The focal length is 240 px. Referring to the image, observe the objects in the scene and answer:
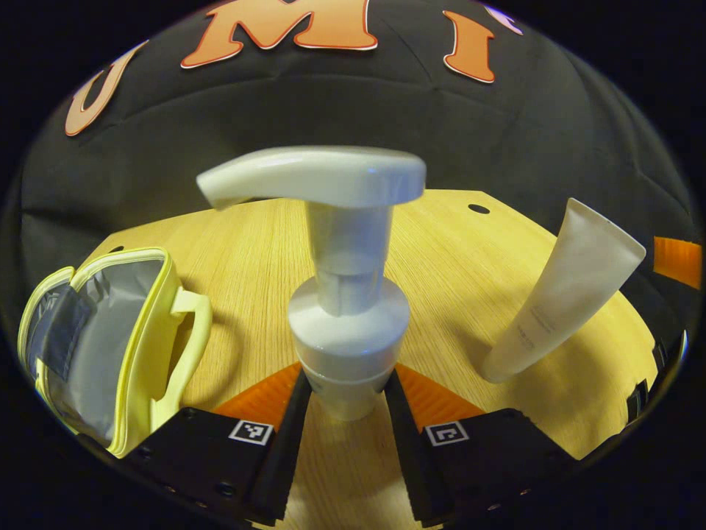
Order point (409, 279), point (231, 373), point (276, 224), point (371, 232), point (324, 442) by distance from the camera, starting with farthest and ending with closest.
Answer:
point (276, 224), point (409, 279), point (231, 373), point (324, 442), point (371, 232)

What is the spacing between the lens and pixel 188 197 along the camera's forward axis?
427 millimetres

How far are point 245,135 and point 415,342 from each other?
494 mm

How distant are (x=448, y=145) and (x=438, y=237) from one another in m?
0.33

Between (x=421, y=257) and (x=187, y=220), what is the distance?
0.53m

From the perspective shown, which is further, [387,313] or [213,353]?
[213,353]

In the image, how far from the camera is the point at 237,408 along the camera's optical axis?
7.6cm

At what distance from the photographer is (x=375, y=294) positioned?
0.08 metres

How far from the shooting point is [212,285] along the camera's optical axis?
27.9cm

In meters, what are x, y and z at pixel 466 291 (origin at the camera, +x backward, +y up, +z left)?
(-0.267, -0.037, -0.141)

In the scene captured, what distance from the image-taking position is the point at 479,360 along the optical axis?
0.615 feet

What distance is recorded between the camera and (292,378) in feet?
0.37

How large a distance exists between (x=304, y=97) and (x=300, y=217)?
0.944ft

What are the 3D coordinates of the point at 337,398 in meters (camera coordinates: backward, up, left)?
(-0.108, -0.082, 0.008)

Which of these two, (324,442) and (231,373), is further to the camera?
(231,373)

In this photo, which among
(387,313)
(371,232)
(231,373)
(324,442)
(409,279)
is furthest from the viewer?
(409,279)

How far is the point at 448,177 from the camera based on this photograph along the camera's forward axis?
22.05 inches

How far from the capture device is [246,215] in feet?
1.54

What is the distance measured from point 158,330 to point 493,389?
0.31 metres

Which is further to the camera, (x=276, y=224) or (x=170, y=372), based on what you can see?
(x=276, y=224)

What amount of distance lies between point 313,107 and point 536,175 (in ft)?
2.55

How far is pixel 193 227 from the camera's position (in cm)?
42.9

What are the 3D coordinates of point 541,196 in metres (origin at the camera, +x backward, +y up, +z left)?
(-0.666, 0.311, -0.741)
